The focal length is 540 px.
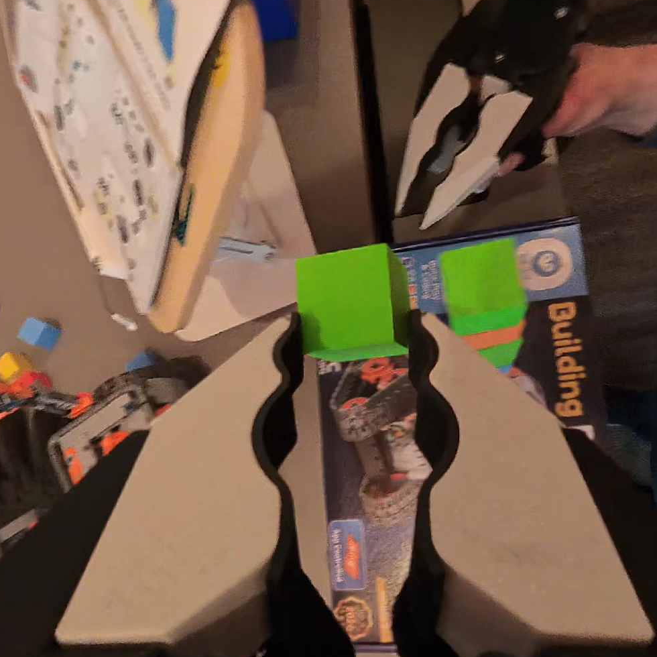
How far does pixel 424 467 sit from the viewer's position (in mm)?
410

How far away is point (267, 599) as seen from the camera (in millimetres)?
68

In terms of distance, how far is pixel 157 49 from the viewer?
280mm

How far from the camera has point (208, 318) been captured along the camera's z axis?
1.850ft

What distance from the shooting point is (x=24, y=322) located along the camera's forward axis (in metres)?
0.633

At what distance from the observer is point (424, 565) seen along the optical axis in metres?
0.068

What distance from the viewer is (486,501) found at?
76 millimetres

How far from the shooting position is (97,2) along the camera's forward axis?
1.110 ft

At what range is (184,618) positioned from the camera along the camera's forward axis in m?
0.062
